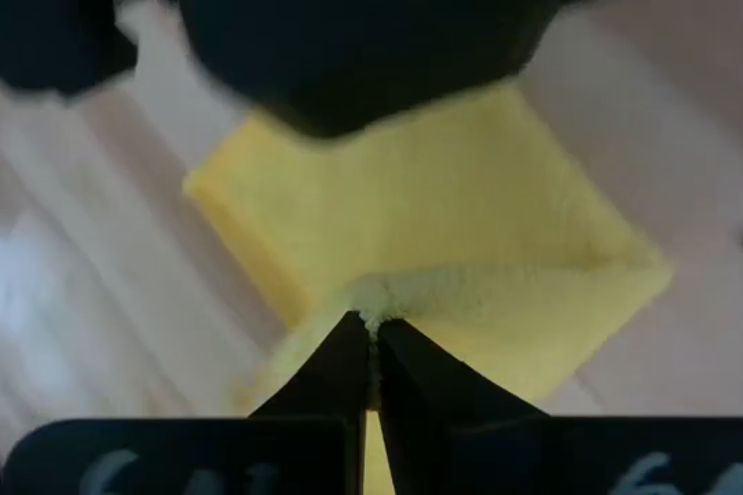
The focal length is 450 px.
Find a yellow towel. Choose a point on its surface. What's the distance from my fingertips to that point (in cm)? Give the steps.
Where the fingertips would meet: pixel (366, 330), depth ~ 11.0 cm
Yellow towel: pixel (435, 222), depth ~ 19.6 cm
Forward = object depth - fingertip depth = 19.6 - 11.0 = 8.6 cm
Right of the fingertips ~ 3.8 cm
Down from the fingertips ~ -3.2 cm
Straight-line distance = sqrt(forward**2 + right**2 + down**2) = sqrt(8.6**2 + 3.8**2 + (-3.2)**2) = 9.9 cm
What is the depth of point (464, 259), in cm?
19.4
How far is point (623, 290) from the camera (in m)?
0.17
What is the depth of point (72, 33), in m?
0.10
